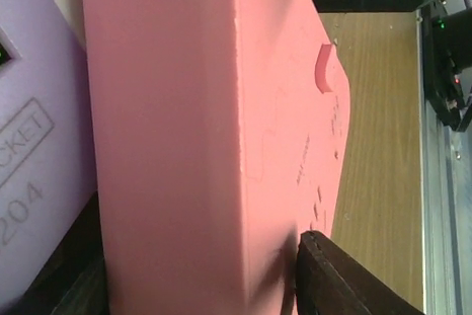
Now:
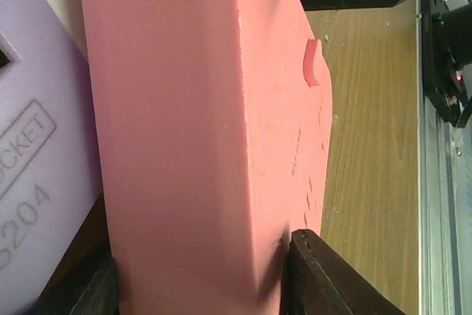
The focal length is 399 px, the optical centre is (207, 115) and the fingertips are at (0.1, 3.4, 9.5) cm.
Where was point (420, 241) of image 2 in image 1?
[424, 246]
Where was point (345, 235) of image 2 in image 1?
[356, 242]
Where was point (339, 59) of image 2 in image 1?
[348, 63]
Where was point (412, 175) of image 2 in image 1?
[416, 180]
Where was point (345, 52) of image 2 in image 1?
[353, 56]
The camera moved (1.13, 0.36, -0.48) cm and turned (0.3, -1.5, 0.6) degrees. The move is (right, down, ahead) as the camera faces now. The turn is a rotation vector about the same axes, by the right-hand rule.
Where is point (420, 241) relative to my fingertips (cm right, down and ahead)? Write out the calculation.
In image 1: (424, 246)
Lens distortion: small
Corrected for the turn = (424, 246) rotated by (-0.3, 1.5, -0.6) degrees = (440, 248)
Parallax in x = 440 - 420 = 20 px
Pixels from centre = 440 - 207 = 233 px
Depth = (focal length × move right - pixels from centre × move ahead) / parallax = (399 × 1.13 - 233 × (-0.48)) / 20 = (450.87 - (-111.84)) / 20 = 562.71 / 20 = 28.1 cm
Right of the camera ≈ 15.2 cm
Down from the camera ≈ 9.0 cm
Offset = (right, down, depth) - fingertips = (15.2, 9.0, 28.1) - (0.1, 3.4, 9.5) = (15.1, 5.6, 18.6) cm
If I closed now, would that point be between the fingertips? no
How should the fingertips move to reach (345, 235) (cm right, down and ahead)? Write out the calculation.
In image 1: (356, 242)
Lens distortion: small
Corrected for the turn = (356, 242) rotated by (-0.3, 1.5, -0.6) degrees = (370, 244)
Parallax in x = 370 - 345 = 25 px
Pixels from centre = 370 - 207 = 163 px
Depth = (focal length × move right - pixels from centre × move ahead) / parallax = (399 × 1.13 - 163 × (-0.48)) / 25 = (450.87 - (-78.24)) / 25 = 529.11 / 25 = 21.2 cm
Right of the camera = (x - centre x) × depth / focal length = (345 - 207) × 21.2 / 399 = 7.3 cm
Down from the camera = (y - centre y) × depth / focal length = (235 - 115) × 21.2 / 399 = 6.4 cm
Offset = (right, down, depth) - fingertips = (7.3, 6.4, 21.2) - (0.1, 3.4, 9.5) = (7.2, 3.0, 11.7) cm
If I closed now, would that point be between the fingertips? no
